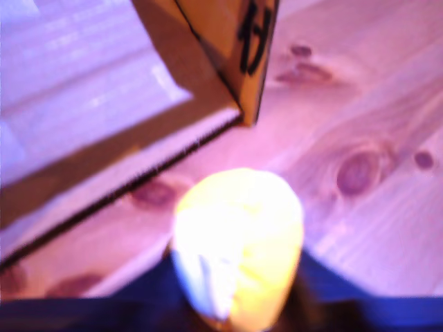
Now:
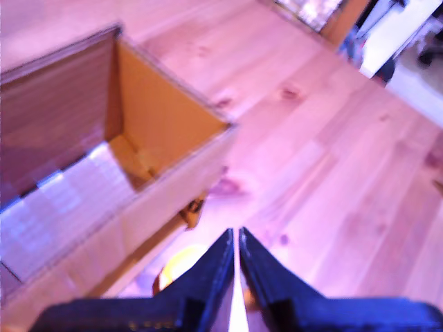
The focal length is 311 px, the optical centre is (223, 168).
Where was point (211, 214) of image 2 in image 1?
[283, 108]
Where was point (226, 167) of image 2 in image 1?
[309, 49]
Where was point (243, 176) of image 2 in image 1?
[340, 62]
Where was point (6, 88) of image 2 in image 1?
out of view
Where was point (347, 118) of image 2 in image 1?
out of view
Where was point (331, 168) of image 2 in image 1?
out of view
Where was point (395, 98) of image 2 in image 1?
out of view
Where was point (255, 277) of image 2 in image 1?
on the gripper
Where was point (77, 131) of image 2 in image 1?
out of view
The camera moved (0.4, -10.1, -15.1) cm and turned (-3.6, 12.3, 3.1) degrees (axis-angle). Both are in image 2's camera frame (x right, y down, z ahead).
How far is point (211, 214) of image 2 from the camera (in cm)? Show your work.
In image 1: (283, 108)
Lens distortion: small
Without the rotation = (283, 108) rotated by (3.6, -12.3, -3.1) degrees = (212, 87)
Shift in y = 87 - 214 = -127 px
Pixels from centre = 87 - 168 = -81 px
Depth = (focal length × move down - pixels from centre × move ahead) / shift = (311 × (-10.1) - (-81) × (-15.1)) / (-127) = (-3141.1 - 1223.1) / (-127) = -4364.2 / (-127) = 34.4 cm
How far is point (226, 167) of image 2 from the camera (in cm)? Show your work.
In image 1: (309, 49)
Lens distortion: small
Without the rotation = (309, 49) rotated by (3.6, -12.3, -3.1) degrees = (235, 28)
Shift in y = 28 - 167 = -139 px
Pixels from centre = 28 - 168 = -140 px
Depth = (focal length × move down - pixels from centre × move ahead) / shift = (311 × (-10.1) - (-140) × (-15.1)) / (-139) = (-3141.1 - 2114) / (-139) = -5255.1 / (-139) = 37.8 cm
